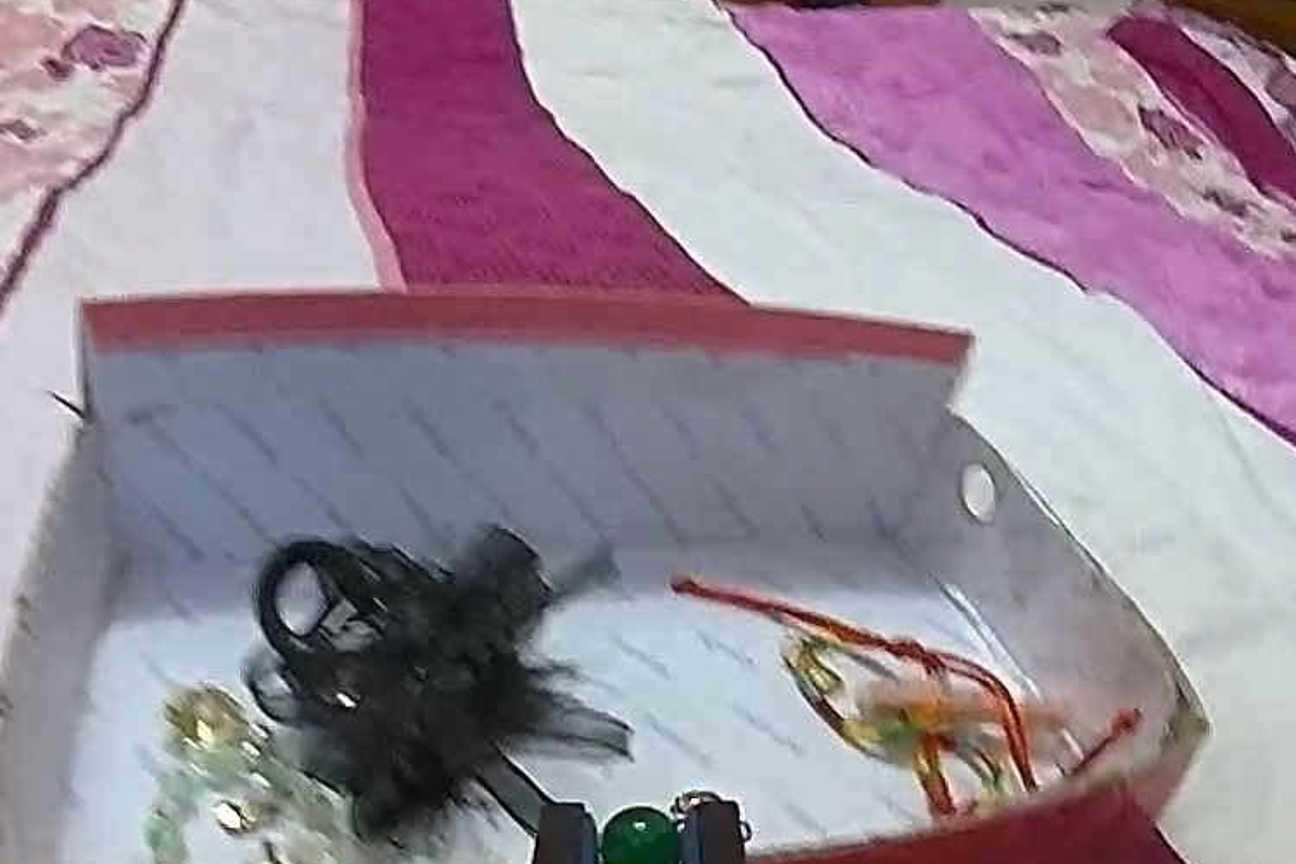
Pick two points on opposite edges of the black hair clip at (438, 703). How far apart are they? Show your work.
True span ≈ 6.2 cm
Endpoints: (427, 558), (447, 820)
Span in the image = sqrt((447 - 427)^2 + (820 - 558)^2) = 263 px
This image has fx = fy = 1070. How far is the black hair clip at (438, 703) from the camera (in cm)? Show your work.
Distance from the camera = focal length * true span / span in the image = 1070 * 6.2 / 263 = 25.2 cm
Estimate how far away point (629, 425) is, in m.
0.321
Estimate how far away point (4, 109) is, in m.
0.778
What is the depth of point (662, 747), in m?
0.271
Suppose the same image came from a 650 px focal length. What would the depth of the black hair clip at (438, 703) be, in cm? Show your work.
Distance from the camera = focal length * true span / span in the image = 650 * 6.2 / 263 = 15.3 cm
